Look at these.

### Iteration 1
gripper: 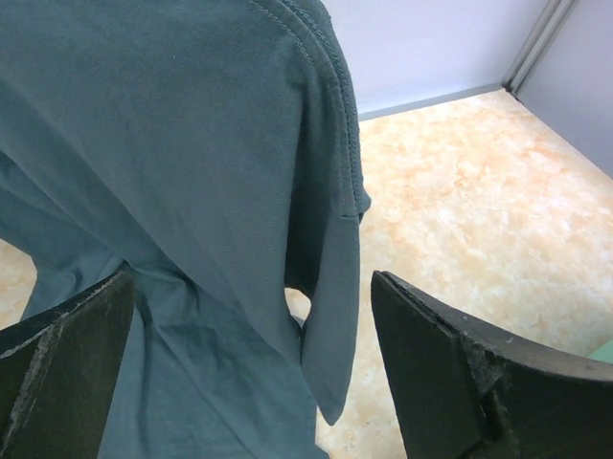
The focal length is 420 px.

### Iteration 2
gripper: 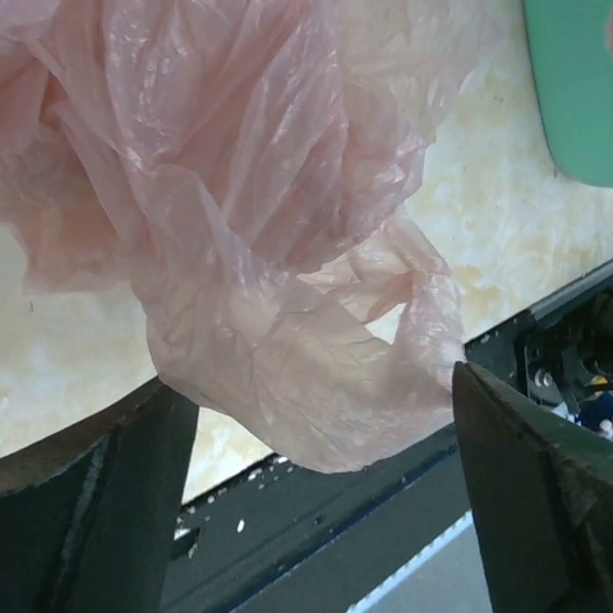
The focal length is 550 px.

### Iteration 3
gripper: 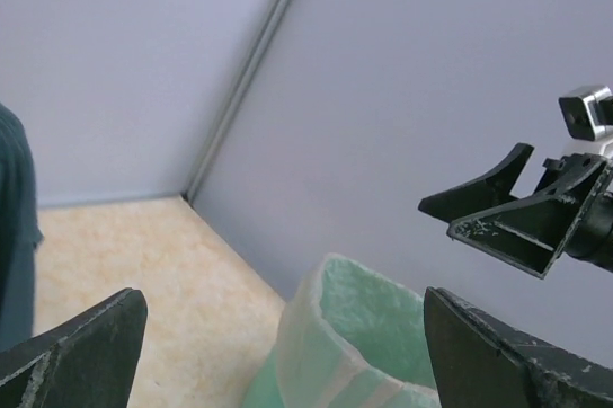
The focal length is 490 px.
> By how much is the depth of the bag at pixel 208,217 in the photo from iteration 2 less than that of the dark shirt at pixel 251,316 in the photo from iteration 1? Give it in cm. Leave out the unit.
20.1
